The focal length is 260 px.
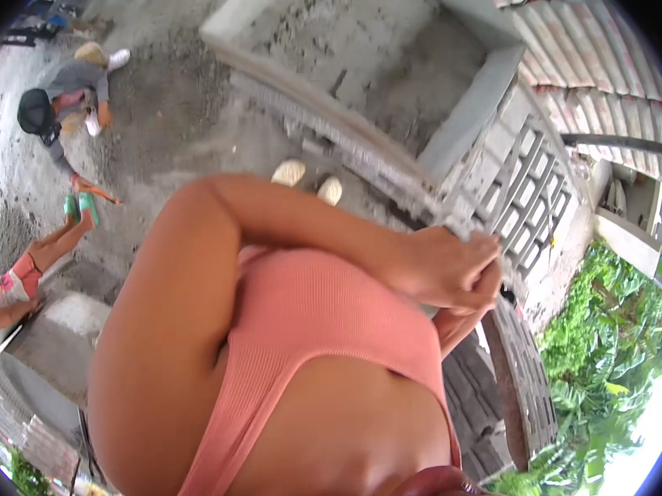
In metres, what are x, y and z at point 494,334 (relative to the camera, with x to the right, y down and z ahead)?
(0.307, 0.154, 0.380)

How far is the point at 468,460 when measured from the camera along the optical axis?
2.403ft

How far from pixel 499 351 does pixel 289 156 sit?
115.0 centimetres

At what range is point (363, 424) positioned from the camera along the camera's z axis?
140 mm

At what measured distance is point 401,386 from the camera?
0.614 ft

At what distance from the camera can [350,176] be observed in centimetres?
130.6

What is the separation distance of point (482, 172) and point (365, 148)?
12.40 inches

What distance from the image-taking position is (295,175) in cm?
119.4

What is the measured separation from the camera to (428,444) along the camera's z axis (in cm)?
16.1

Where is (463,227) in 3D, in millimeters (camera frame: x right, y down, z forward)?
(327, -54, 567)

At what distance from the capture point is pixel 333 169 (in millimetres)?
1261

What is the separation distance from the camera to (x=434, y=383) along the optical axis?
0.230 metres

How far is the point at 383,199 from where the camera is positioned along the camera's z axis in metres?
1.361

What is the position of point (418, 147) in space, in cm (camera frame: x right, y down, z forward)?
(17.9, -20.7, 47.2)
